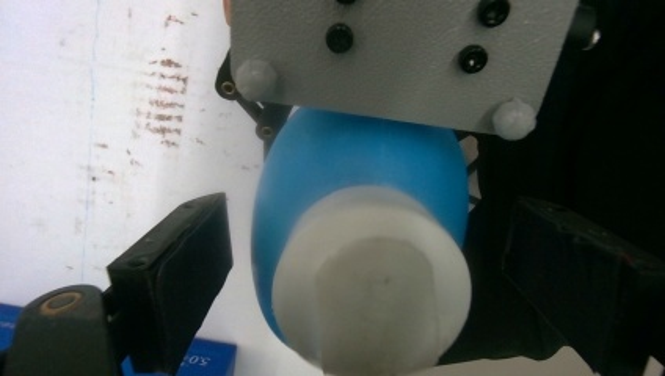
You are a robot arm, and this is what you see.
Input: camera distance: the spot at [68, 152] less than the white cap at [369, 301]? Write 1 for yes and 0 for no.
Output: 0
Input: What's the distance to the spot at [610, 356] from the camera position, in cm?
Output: About 7.8 cm.
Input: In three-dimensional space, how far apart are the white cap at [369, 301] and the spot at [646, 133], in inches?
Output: About 15.5 in.
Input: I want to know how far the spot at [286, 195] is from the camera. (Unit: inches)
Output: About 3.2 in.
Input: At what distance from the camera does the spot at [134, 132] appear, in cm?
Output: About 29.4 cm.
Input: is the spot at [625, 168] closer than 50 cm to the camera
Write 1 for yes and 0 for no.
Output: 1
